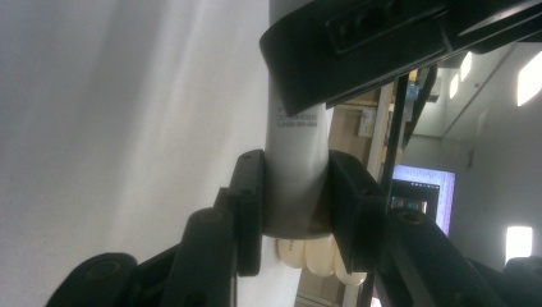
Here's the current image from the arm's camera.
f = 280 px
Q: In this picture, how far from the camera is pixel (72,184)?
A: ~9.2 cm
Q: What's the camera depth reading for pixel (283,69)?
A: ~6.4 cm
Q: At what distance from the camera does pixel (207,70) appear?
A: ~15.1 cm
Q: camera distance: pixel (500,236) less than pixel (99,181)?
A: No
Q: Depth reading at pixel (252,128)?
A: ~21.2 cm
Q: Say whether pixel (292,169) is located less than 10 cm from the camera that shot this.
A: Yes
